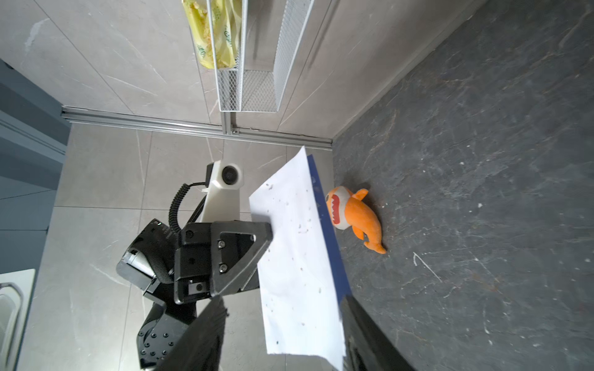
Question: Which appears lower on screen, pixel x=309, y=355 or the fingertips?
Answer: pixel x=309, y=355

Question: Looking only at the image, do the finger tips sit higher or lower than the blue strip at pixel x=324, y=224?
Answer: lower

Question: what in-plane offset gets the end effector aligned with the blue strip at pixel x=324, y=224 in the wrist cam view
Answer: 0.9 inches right; 0.3 inches up

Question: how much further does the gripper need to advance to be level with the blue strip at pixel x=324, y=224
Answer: 1.8 inches

